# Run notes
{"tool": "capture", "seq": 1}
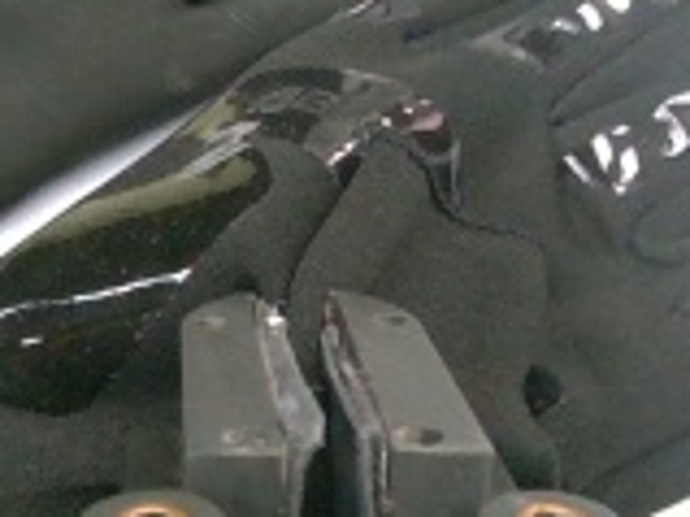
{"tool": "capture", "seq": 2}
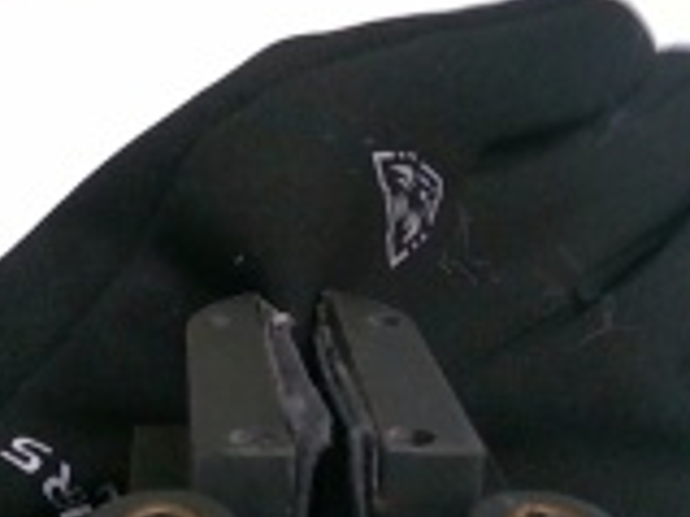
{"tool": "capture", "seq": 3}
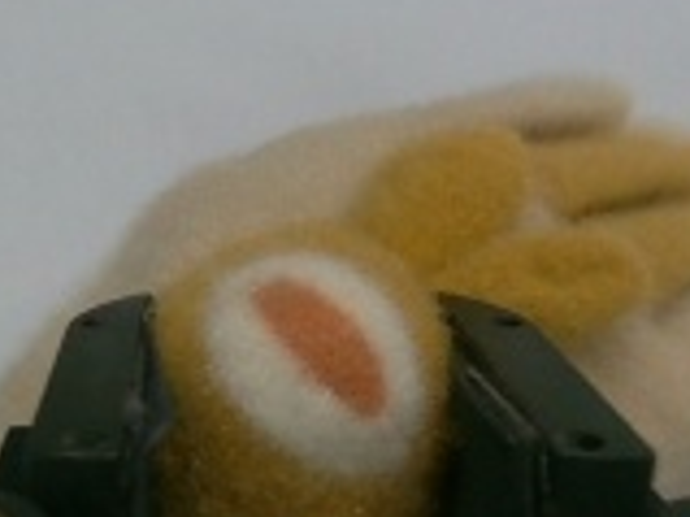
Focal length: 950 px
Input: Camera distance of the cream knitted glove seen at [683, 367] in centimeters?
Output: 14 cm.
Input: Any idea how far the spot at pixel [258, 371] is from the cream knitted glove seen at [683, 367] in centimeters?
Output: 8 cm.
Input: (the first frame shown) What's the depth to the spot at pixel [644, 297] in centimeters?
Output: 15 cm.
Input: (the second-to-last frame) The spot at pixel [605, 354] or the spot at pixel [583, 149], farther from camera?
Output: The spot at pixel [583, 149].
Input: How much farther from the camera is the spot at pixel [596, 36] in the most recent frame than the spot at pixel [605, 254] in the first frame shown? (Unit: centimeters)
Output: 8 cm.
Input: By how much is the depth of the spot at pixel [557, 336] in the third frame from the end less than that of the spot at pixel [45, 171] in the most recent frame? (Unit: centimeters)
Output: 7 cm.
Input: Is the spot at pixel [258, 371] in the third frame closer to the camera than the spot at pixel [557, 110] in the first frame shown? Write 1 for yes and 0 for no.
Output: 1
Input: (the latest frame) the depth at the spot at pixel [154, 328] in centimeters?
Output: 10 cm.
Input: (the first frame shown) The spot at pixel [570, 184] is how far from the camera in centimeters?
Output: 16 cm.
